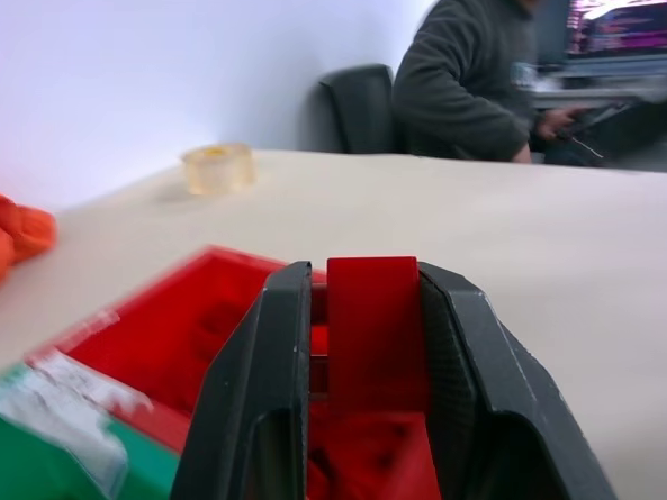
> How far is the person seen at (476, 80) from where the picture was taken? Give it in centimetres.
94.0 centimetres
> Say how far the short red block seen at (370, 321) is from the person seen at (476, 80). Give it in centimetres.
97.9 centimetres
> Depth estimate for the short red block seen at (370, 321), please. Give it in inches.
3.4 inches
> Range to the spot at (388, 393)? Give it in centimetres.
8.2 centimetres
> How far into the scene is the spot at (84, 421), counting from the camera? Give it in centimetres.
17.4 centimetres
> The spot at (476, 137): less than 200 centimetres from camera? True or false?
true
